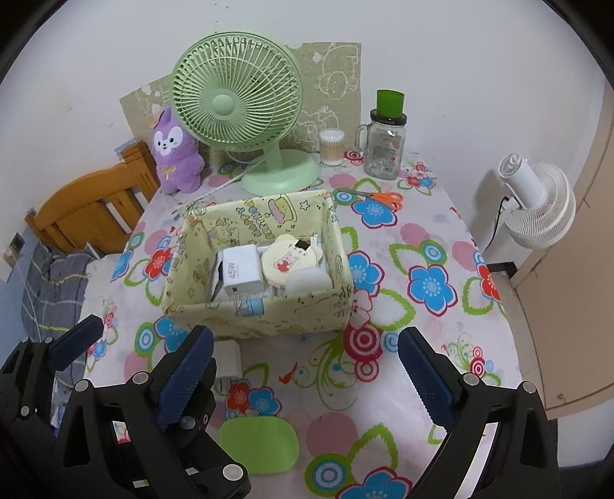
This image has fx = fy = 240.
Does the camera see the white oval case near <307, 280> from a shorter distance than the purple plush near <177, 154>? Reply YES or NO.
YES.
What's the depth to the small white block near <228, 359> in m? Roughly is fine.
0.25
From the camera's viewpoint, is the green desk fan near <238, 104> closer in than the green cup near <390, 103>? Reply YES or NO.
YES.
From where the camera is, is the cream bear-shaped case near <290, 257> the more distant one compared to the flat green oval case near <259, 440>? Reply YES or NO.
YES.
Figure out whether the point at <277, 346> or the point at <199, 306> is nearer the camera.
point at <199, 306>
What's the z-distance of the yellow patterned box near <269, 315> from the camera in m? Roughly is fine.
0.22
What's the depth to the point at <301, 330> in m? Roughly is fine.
0.26
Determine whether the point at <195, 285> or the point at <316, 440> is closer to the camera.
point at <316, 440>
